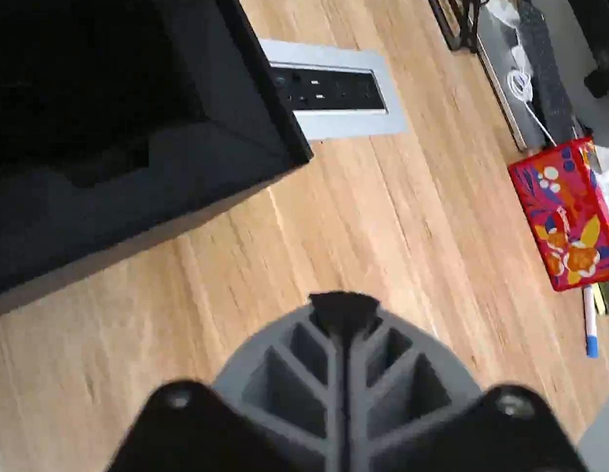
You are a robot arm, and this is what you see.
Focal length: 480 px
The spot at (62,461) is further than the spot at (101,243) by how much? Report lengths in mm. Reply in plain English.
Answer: The spot at (62,461) is 94 millimetres farther back.
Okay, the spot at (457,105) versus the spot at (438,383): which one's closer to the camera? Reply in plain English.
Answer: The spot at (438,383) sits closer.
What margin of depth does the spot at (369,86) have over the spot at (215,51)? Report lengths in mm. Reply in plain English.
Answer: Depth difference is 322 millimetres.
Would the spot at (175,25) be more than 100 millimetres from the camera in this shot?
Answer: Yes
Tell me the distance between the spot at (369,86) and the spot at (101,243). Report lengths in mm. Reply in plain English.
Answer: About 463 millimetres apart.
